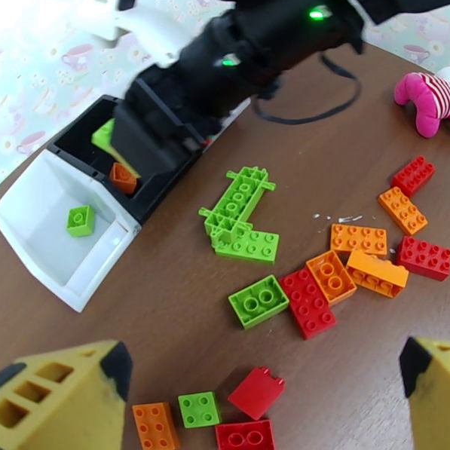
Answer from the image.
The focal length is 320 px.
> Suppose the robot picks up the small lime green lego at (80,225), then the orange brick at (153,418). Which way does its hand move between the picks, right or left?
right
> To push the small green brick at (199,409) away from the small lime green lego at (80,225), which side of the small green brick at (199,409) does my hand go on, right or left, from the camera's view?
left
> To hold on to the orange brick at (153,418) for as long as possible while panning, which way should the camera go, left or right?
left
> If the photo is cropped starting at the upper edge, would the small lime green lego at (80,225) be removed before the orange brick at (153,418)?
yes
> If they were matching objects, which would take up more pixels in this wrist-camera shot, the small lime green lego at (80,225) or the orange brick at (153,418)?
the orange brick
